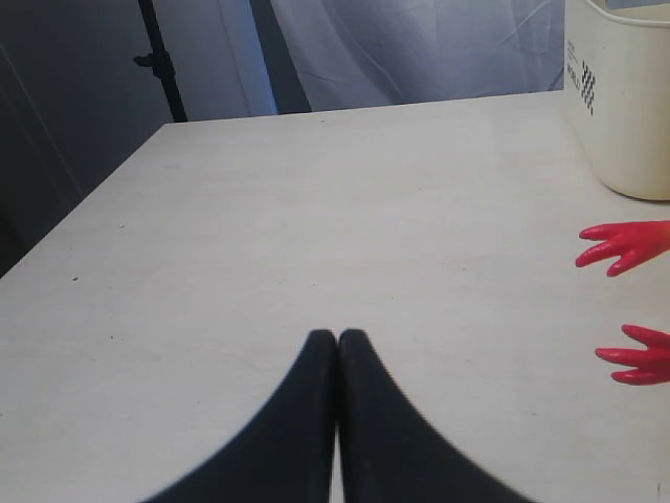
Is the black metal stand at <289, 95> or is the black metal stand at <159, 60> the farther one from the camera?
black metal stand at <289, 95>
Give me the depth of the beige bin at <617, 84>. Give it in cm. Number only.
39.2
